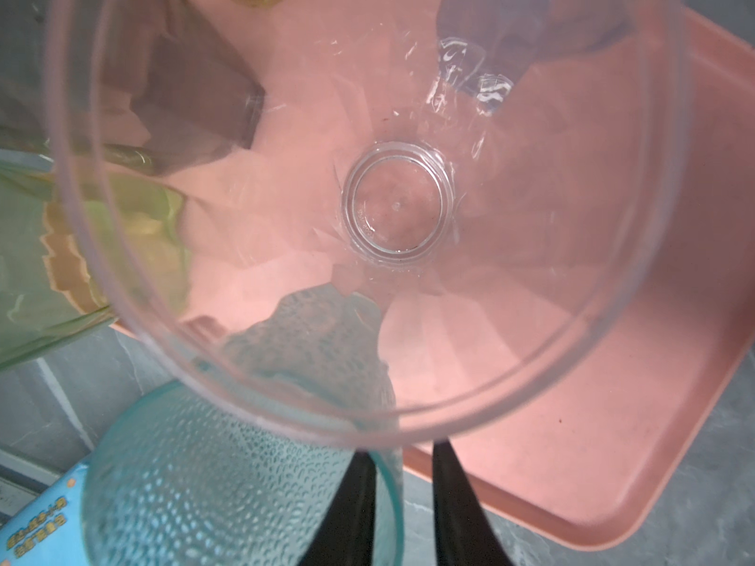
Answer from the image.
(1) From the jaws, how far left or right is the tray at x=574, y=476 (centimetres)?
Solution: 11.0 right
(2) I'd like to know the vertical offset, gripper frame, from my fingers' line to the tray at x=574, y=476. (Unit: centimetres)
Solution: 10.9 down
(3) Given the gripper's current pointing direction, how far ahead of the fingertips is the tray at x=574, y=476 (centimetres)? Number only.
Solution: 6.1
